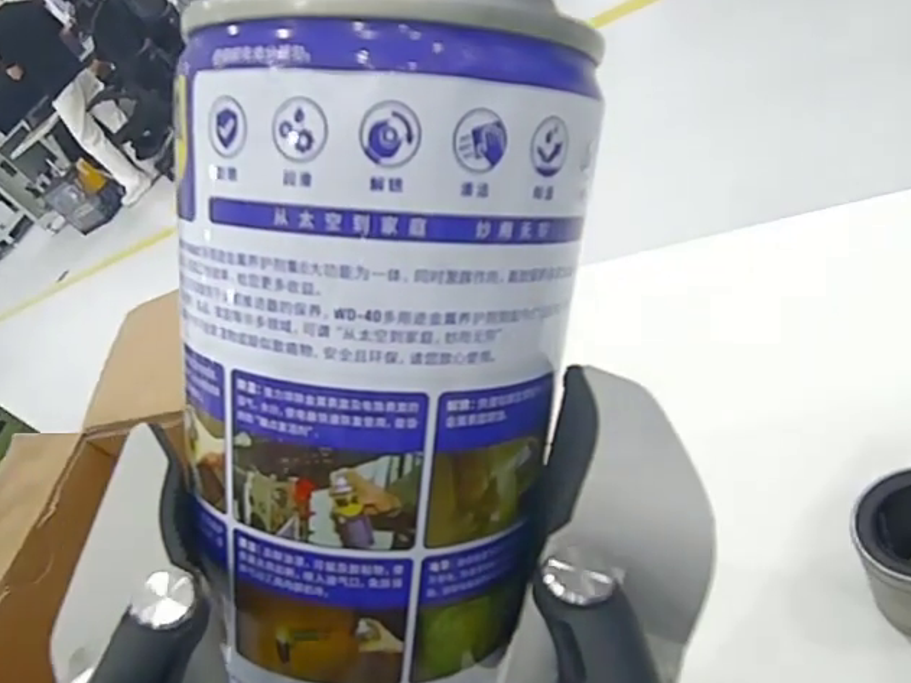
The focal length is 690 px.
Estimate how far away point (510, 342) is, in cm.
8.8
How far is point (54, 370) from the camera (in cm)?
361.3
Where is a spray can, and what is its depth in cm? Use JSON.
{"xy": [387, 109], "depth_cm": 7.5}
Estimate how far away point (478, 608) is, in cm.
10.2
